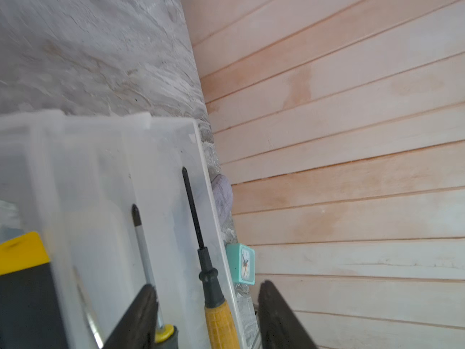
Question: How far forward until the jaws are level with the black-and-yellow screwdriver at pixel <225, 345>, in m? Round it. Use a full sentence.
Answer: The forward offset of the black-and-yellow screwdriver at pixel <225, 345> from the gripper's fingertips along the approach axis is 0.05 metres.

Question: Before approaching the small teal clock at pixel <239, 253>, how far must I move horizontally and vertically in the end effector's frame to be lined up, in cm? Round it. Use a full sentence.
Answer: The in-plane displacement from the gripper axis to the small teal clock at pixel <239, 253> amounts to 6 centimetres right and 25 centimetres down.

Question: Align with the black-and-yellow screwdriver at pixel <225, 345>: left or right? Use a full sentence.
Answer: To center on the black-and-yellow screwdriver at pixel <225, 345>, the arm must translate right.

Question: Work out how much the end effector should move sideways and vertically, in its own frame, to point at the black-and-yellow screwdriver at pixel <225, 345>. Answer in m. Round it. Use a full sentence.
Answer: The alignment correction needed for the black-and-yellow screwdriver at pixel <225, 345> in the tool frame is 0.02 metres right and 0.12 metres down.

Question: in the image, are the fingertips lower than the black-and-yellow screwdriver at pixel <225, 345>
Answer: No.

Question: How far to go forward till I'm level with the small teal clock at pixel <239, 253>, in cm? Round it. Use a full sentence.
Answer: The approach-axis offset between the TCP and the small teal clock at pixel <239, 253> is 26 centimetres.

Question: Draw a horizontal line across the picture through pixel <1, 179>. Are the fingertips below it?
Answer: Yes.

